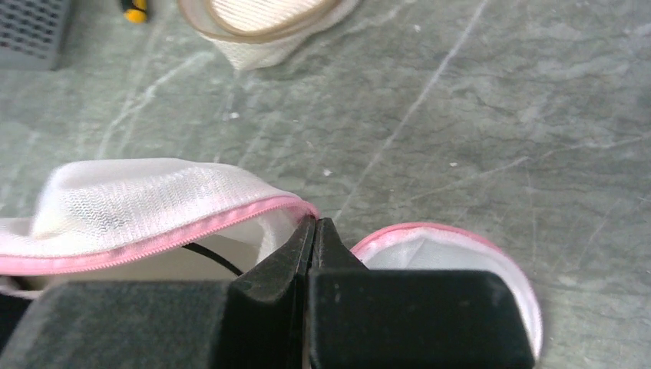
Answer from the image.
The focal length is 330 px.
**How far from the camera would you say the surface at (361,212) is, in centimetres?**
It's 26.2 cm away.

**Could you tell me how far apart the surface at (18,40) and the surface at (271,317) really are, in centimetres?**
About 51.5 cm, straight-line.

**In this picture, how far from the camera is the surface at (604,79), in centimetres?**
It's 20.6 cm away.

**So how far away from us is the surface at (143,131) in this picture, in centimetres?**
It's roughly 36.2 cm from the lens.

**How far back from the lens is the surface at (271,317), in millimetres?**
45 mm from the camera.

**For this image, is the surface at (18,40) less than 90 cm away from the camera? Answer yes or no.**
yes

